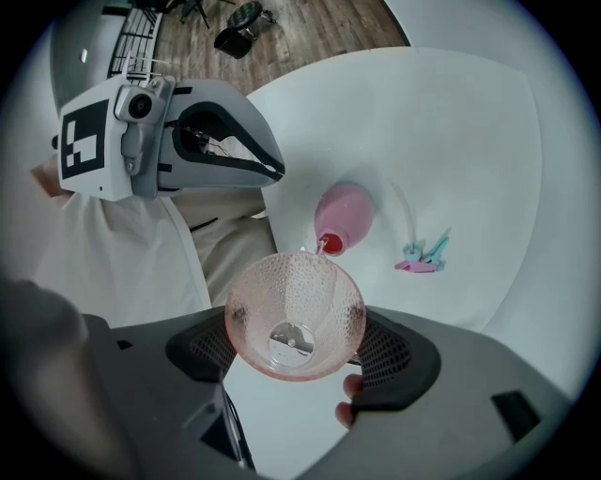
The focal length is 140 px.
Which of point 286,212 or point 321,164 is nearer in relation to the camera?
point 321,164

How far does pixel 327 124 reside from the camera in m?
0.206

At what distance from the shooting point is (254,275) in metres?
0.084

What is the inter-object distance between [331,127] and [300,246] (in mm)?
252

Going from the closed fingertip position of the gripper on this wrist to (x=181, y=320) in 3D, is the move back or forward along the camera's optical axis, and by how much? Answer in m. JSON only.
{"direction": "back", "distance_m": 0.055}

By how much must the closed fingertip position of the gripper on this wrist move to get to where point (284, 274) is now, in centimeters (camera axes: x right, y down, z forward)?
(-0.3, -2.9, -1.2)

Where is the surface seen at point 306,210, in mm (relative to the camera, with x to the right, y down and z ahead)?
(17, -59, 292)

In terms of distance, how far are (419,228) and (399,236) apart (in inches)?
1.53

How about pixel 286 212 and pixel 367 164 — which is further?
pixel 286 212

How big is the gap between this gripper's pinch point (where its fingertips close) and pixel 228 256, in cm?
19.9

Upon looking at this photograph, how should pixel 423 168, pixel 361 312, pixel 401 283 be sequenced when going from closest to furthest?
1. pixel 361 312
2. pixel 423 168
3. pixel 401 283

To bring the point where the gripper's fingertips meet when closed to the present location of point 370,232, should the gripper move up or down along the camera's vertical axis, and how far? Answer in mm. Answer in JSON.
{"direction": "up", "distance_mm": 64}

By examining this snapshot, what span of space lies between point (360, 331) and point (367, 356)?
21 millimetres

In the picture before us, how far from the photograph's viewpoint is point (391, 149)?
0.597 ft

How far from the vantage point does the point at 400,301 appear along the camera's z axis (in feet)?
0.910

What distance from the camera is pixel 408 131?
0.515 feet

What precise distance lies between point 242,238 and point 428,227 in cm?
36.3

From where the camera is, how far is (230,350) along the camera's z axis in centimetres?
7.1

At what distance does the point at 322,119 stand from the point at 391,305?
0.423 metres

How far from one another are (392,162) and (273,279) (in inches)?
9.68

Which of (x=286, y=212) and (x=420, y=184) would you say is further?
(x=286, y=212)

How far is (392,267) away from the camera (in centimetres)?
25.7

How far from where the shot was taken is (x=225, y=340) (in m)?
0.068

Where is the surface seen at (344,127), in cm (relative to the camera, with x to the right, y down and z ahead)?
(7.7, -18.7, 19.8)

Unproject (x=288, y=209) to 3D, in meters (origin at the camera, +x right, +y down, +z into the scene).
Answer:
(-0.022, -0.064, 0.310)

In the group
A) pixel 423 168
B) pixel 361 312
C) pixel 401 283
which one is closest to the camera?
pixel 361 312

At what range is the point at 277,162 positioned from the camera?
0.102 metres
